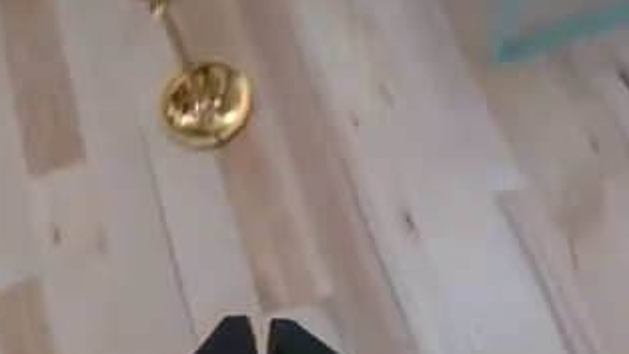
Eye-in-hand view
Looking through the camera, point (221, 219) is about 42 centimetres away.
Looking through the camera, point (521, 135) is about 43 centimetres away.
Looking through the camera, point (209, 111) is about 44 centimetres away.
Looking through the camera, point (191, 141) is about 44 centimetres away.
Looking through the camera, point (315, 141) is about 44 centimetres away.
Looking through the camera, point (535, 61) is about 45 centimetres away.
